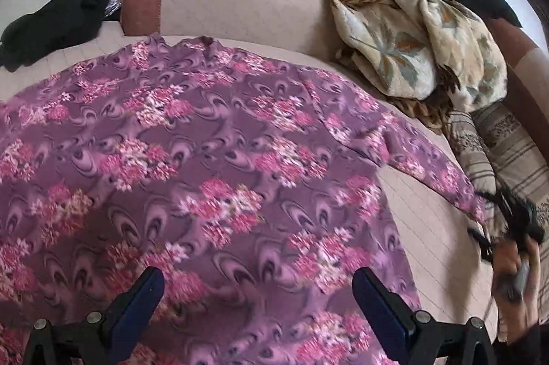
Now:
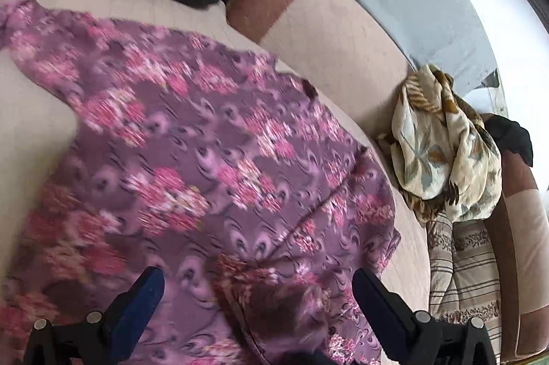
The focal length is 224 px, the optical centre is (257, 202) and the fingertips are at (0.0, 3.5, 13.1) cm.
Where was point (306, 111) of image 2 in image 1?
[207, 62]
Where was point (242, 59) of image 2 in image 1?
[120, 57]
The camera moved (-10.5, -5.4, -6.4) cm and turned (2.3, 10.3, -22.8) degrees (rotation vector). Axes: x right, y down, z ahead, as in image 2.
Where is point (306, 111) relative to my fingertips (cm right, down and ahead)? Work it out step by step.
Same point in image 1: (207, 62)
Lens distortion: large, but it mostly cancels out here
Corrected for the turn = (207, 62) rotated by (-2.3, -10.3, 22.8) degrees = (224, 53)
Shift in x = 224 - 306 = -82 px
Pixels from centre = 224 - 257 = -33 px
Depth = (focal length × move right - pixels from centre × move ahead) / shift = (224 × (-10.5) - (-33) × (-6.4)) / (-82) = (-2352 - 211.2) / (-82) = -2563.2 / (-82) = 31.3 cm
Right of the camera ≈ 7.5 cm
Down from the camera ≈ -13.7 cm
Offset = (right, down, depth) - fingertips = (7.5, -13.7, 31.3) - (0.0, 3.5, 13.1) = (7.5, -17.2, 18.2) cm
Between the fingers? no
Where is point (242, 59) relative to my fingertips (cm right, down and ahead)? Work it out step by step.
Same point in image 1: (120, 57)
Lens distortion: too large to triangulate
Depth by eye ≈ 25.1 cm
Right of the camera ≈ -1.9 cm
Down from the camera ≈ -18.7 cm
Offset = (right, down, depth) - fingertips = (-1.9, -18.7, 25.1) - (0.0, 3.5, 13.1) = (-1.9, -22.2, 12.0) cm
Between the fingers? no
